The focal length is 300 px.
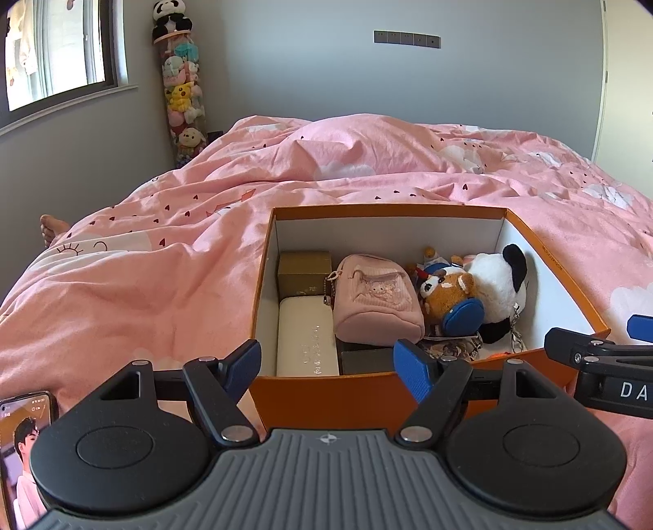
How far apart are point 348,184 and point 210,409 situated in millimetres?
607

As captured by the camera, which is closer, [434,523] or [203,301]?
[434,523]

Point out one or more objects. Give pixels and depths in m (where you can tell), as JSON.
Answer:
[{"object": "orange box", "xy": [326, 393], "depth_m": 0.174}, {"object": "blue cap", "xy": [464, 318], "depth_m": 0.275}, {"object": "phone", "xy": [20, 453]}, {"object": "black-and-white panda plush", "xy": [500, 292], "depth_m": 0.285}, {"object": "cream case", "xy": [306, 338], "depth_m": 0.294}, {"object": "gold box", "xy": [304, 268], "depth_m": 0.330}]

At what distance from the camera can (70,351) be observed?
0.172 metres

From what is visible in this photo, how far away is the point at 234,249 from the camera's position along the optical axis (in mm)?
425

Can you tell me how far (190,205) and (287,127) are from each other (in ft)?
1.952

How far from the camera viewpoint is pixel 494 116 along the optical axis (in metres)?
1.701

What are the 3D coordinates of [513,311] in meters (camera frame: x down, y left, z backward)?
(0.042, -0.202, -0.285)

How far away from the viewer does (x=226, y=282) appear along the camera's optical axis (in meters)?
0.374

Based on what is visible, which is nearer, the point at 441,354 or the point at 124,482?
the point at 124,482

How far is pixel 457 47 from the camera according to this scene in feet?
4.776

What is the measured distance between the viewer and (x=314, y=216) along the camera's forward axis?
33.3cm

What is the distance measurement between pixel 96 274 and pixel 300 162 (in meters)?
0.504

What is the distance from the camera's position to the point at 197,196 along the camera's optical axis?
56.9 cm

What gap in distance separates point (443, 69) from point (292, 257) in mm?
1966

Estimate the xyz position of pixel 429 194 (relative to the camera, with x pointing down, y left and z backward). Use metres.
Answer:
(-0.142, -0.185, -0.523)

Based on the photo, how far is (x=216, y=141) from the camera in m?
0.875

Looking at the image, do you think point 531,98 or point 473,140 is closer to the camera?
point 473,140
